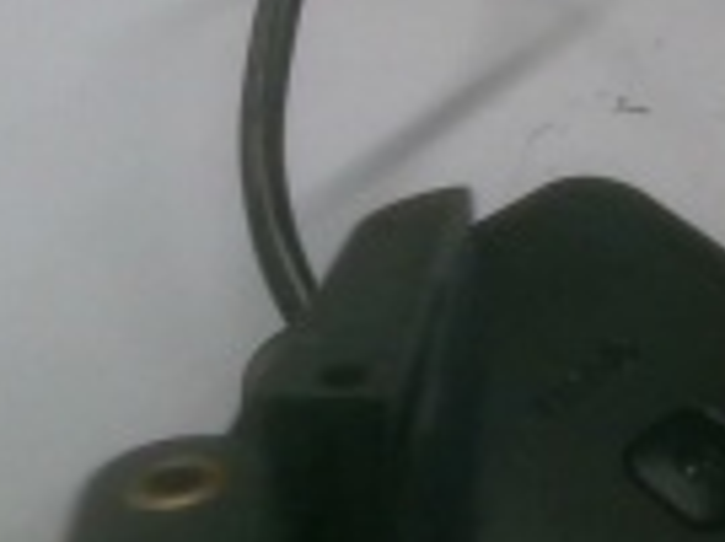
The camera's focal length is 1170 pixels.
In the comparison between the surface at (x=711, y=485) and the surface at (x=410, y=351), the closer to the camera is the surface at (x=410, y=351).
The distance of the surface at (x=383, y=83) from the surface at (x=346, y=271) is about 171 mm.
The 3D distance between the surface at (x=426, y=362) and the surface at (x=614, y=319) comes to 53 mm.
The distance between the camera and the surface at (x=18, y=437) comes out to 191 mm.
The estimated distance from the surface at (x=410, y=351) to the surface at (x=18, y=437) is 126 mm.
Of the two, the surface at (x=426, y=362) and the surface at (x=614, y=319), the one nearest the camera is the surface at (x=426, y=362).
